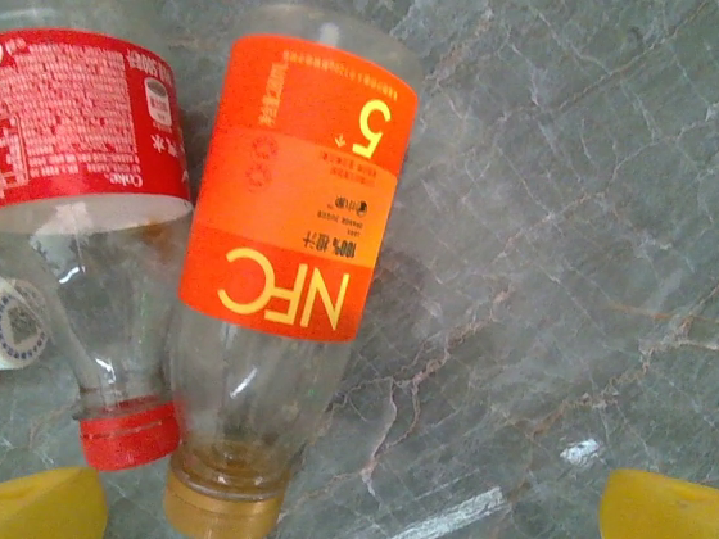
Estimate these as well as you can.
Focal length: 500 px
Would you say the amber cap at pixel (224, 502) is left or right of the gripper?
Left.
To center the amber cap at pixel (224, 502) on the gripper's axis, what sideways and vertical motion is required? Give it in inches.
1.5 in to the left / 1.9 in down.
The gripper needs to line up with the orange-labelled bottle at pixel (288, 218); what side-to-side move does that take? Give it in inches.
0.7 in to the left.
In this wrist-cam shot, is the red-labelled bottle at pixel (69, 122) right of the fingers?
No.
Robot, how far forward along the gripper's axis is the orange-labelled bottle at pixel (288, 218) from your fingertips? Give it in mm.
59 mm.
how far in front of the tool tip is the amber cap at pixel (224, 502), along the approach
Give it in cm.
4.2 cm.
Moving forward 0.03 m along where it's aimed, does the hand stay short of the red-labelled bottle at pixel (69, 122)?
Yes.
